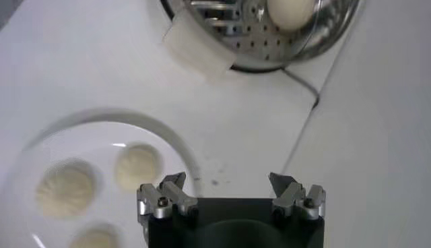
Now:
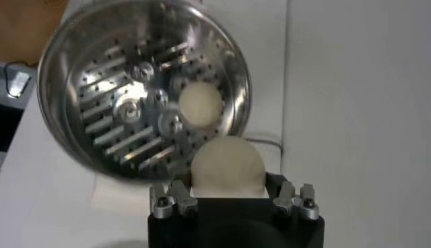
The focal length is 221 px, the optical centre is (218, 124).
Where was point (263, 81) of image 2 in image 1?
hidden
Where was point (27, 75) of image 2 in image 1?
out of view
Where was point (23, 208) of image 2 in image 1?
[56, 48]
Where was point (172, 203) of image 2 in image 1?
on the gripper
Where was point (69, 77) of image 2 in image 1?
out of view
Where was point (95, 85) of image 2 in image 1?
out of view
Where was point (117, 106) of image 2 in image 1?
out of view
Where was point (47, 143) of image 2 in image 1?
out of view
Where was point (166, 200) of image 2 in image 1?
on the gripper
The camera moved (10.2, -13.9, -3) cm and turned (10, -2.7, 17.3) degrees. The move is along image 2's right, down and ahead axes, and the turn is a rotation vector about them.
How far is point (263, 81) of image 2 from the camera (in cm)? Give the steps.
In image 1: hidden, so can't triangulate
Estimated depth ≈ 63.2 cm
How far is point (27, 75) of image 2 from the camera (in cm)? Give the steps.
In image 1: out of view, so can't triangulate
Estimated depth ≈ 97.1 cm
